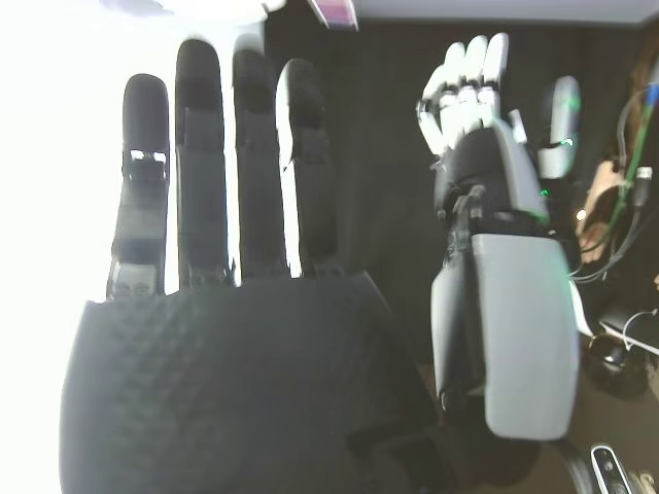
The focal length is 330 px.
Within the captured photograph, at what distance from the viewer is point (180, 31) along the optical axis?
1.590ft

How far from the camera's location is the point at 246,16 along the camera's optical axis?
56.3 cm

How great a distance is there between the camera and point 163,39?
467 millimetres

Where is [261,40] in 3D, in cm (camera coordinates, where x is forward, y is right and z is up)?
(59.1, -13.0, 41.5)

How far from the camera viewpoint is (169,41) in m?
0.47

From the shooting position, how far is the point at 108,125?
0.43 meters

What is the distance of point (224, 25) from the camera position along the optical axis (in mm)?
535

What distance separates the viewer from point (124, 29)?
0.43m

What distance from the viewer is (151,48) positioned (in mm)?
458

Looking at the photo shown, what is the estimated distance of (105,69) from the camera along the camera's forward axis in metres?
0.42
